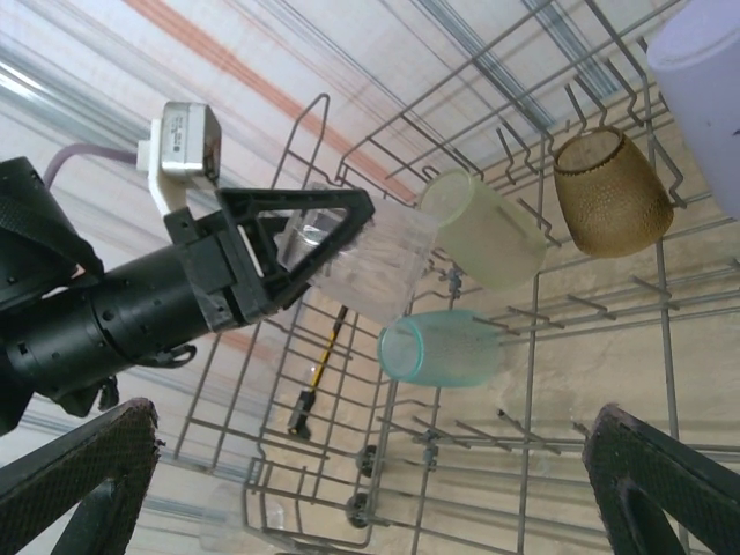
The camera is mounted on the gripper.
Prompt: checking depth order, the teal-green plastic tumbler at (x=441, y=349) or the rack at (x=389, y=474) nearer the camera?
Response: Closer: the teal-green plastic tumbler

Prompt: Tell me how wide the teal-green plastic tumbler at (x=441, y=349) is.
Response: 6.7 centimeters or so.

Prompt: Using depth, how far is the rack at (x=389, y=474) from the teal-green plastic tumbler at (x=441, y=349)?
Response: About 20.8 centimeters.

